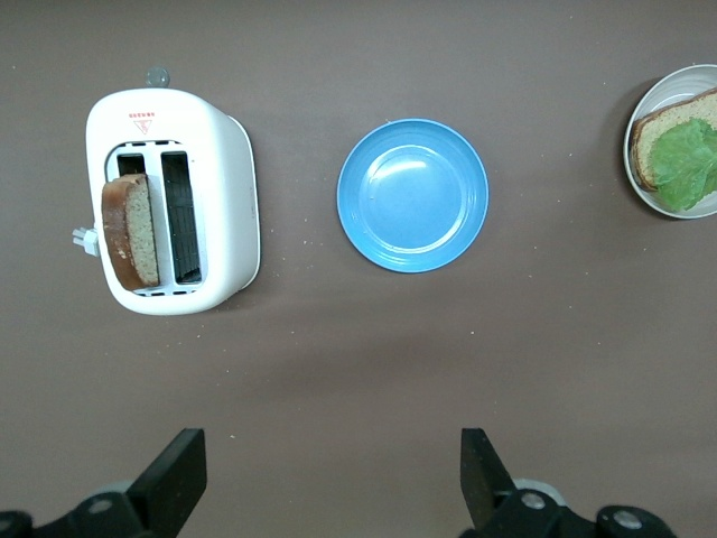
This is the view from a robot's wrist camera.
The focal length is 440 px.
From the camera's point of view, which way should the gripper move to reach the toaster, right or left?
left
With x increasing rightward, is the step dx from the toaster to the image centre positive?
yes
